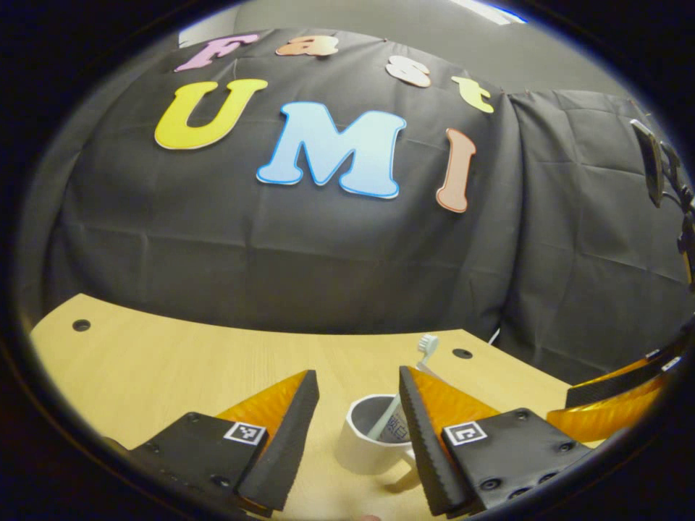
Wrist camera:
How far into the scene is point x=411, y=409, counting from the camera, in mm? The depth is 90 mm.
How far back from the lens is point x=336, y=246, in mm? That's 622 mm.
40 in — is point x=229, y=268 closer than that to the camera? yes
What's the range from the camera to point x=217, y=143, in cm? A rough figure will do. Somewhere near 50 cm.
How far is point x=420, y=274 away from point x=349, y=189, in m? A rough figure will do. Around 0.37 m.
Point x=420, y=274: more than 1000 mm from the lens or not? no
